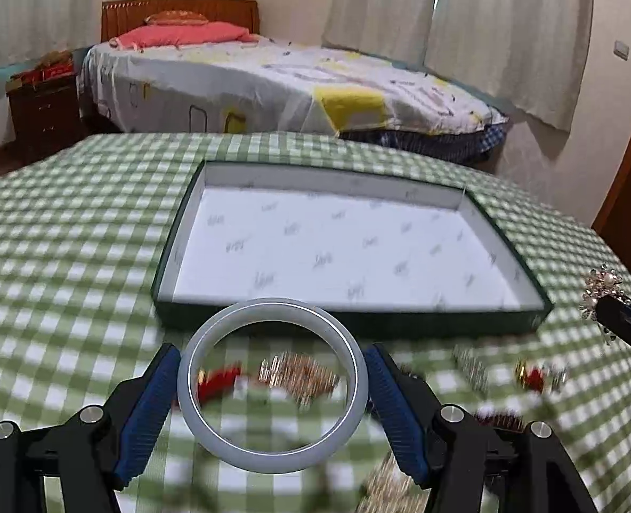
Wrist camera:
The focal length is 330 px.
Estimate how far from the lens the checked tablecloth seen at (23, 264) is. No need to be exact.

212 mm

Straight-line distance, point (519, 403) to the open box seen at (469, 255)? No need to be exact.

175 mm

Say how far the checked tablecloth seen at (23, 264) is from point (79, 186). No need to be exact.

147 mm

